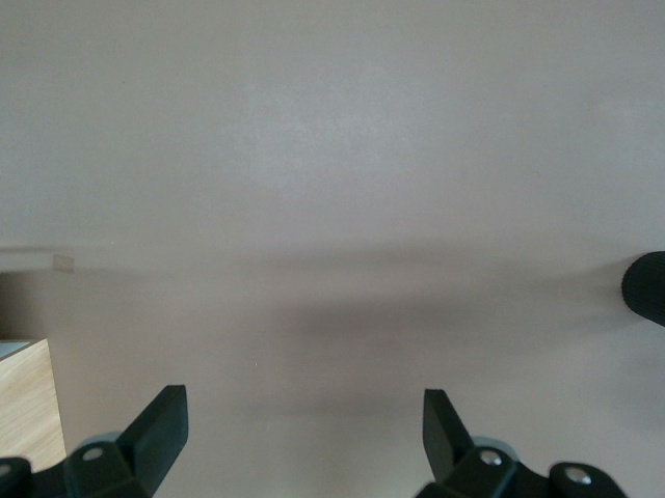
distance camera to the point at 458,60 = 19.8 in
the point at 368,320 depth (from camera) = 22.0 in
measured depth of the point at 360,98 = 20.2 in
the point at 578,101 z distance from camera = 20.0 in
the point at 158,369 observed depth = 22.8 in
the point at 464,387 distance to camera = 22.5 in
